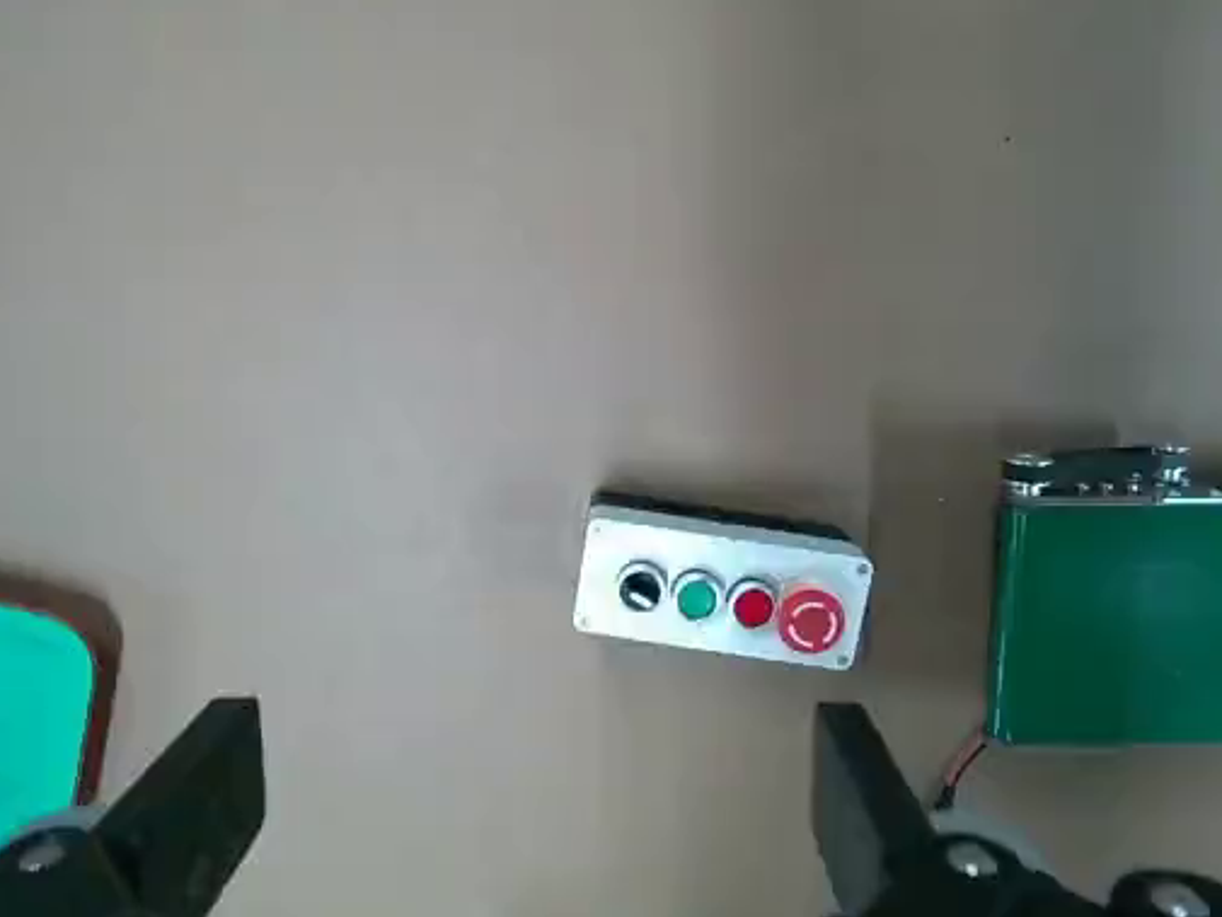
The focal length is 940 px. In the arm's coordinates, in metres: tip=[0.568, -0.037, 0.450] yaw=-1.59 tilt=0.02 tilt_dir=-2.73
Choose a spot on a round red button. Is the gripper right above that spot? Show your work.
Round red button: at (814, 615)
Going straight down, the gripper lands at: (587, 390)
Gap right in the image ≈ 0.130 m
Gap up in the image ≈ -0.121 m
Image right, in the arm's axes = (cos(yaw), sin(yaw)) = (cos(-1.59), sin(-1.59)) = (-0.019, -1.000)
Image up, in the arm's axes = (-sin(yaw), cos(yaw)) = (1.000, -0.019)
Move = gap right · image right + gap up · image up = 0.130 · (-0.019, -1.000) + (-0.121) · (1.000, -0.019) = (-0.123, -0.128) m
Goal = tip + move = (0.568, -0.037) + (-0.123, -0.128) = (0.445, -0.165) m
Distance to move = √((-0.123)² + (-0.128)²) = 0.178 m
Lined up (within 0.02 m)? 0.178 ≥ 0.02, so no
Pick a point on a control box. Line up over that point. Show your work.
Control box: at (673, 574)
Going straight down, the gripper lands at: (587, 390)
Gap right in the image ≈ 0.051 m
Gap up in the image ≈ -0.102 m
Image right, in the arm's axes = (cos(yaw), sin(yaw)) = (cos(-1.59), sin(-1.59)) = (-0.019, -1.000)
Image up, in the arm's axes = (-sin(yaw), cos(yaw)) = (1.000, -0.019)
Move = gap right · image right + gap up · image up = 0.051 · (-0.019, -1.000) + (-0.102) · (1.000, -0.019) = (-0.103, -0.049) m
Goal = tip + move = (0.568, -0.037) + (-0.103, -0.049) = (0.465, -0.086) m
Distance to move = √((-0.103)² + (-0.049)²) = 0.114 m
Already lined up (within 0.02 m)? 0.114 ≥ 0.02, so no
